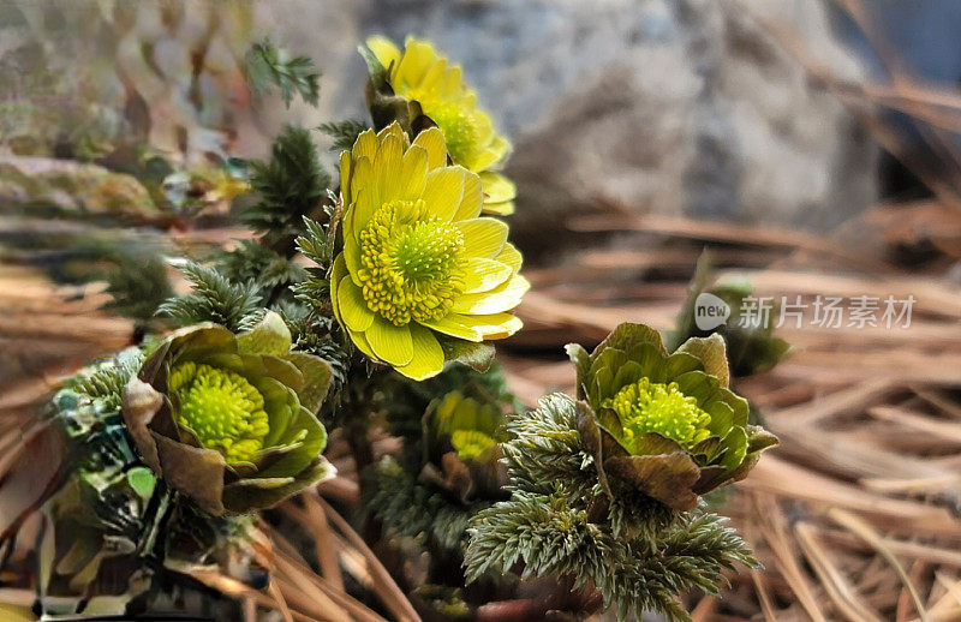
Depth to the green flower center located at (410,263), please. (in cm) Return JSON. -> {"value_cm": 16.2}
Where along the depth axis is the yellow petal located at (494,298), counting from the camera? (in cm) Return JSON. -> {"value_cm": 17.1}
how wide the green flower center located at (410,263) is? (in cm) Return JSON. -> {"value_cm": 1.8}
Camera distance of the brown-tinged leaf located at (660,477)? (in cm) Return JSON. -> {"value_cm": 14.4}
